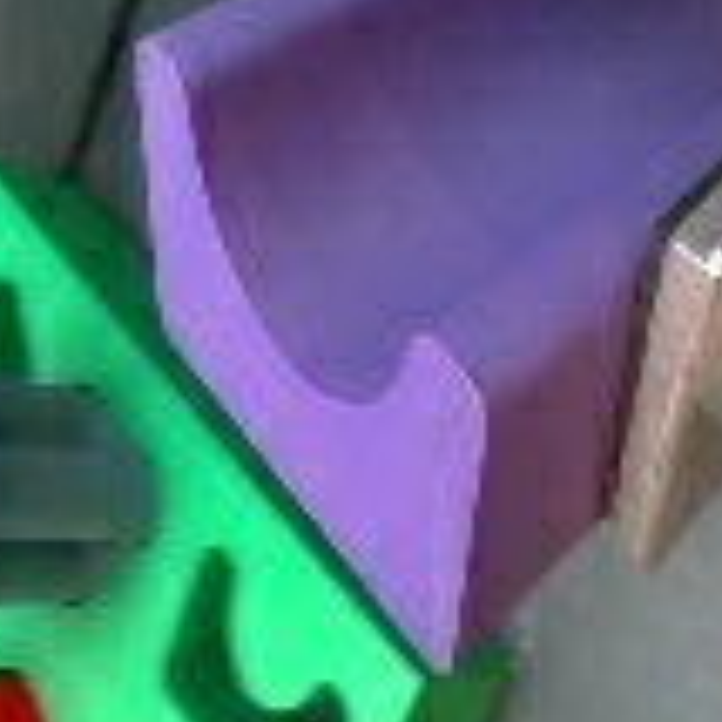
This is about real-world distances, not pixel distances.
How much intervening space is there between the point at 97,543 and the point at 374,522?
0.659 ft

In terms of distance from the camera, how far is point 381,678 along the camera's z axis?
0.868 feet

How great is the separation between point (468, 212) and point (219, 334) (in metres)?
0.037

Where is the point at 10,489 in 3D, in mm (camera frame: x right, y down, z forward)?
(-91, 25, 277)

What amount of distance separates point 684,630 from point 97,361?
0.614ft

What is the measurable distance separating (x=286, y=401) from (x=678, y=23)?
8.8cm

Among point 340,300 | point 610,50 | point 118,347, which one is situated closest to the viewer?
point 340,300

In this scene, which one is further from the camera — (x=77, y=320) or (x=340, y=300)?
(x=77, y=320)

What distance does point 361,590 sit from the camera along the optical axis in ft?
0.916

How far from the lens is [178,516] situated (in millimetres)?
311

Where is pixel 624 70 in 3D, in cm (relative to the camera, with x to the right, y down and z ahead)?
(4.2, -3.5, 17.2)

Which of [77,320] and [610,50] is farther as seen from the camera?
[77,320]

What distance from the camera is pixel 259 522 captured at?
292mm

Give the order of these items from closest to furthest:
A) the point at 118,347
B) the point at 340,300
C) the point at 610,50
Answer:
the point at 340,300
the point at 610,50
the point at 118,347

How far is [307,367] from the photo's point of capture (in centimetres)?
13.5

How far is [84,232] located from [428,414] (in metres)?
0.287

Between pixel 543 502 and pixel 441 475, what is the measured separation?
0.016m

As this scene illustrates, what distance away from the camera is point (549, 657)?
11.45 inches

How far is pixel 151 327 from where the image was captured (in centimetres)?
34.7

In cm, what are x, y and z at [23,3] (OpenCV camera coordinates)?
(-12.2, -9.6, 40.2)

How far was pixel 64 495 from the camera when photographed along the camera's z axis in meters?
0.290

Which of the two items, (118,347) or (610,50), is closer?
(610,50)

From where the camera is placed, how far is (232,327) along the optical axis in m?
0.144
